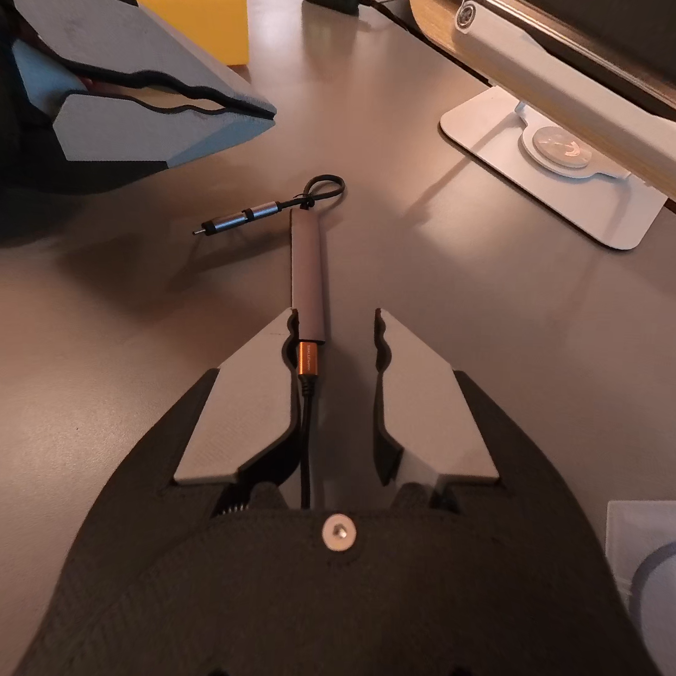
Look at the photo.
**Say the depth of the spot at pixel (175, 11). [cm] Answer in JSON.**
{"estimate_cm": 23.8}

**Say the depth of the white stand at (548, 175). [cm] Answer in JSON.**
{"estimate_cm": 28.4}

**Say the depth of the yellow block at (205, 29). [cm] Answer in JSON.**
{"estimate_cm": 25.5}

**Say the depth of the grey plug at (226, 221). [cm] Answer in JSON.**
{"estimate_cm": 18.3}

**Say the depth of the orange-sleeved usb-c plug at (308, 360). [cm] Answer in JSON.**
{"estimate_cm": 16.8}

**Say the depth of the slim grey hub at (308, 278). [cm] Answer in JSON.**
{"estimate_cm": 19.1}

